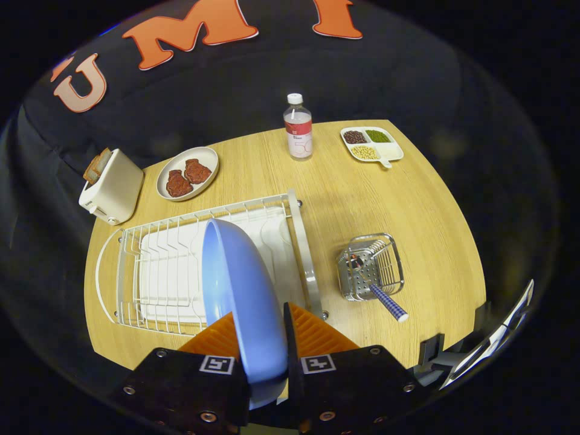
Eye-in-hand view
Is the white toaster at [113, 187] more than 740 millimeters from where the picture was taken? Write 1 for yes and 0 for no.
0
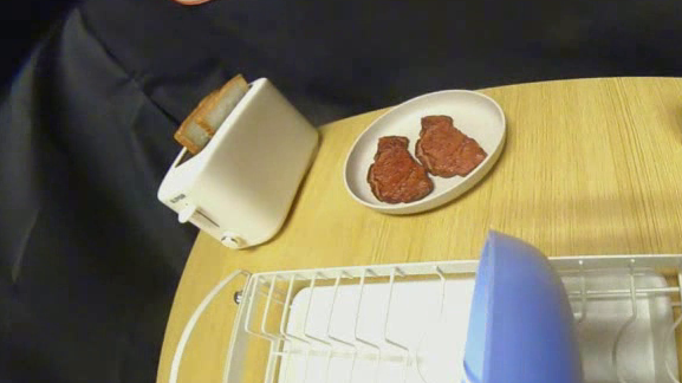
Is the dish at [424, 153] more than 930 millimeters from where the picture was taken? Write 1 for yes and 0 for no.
0
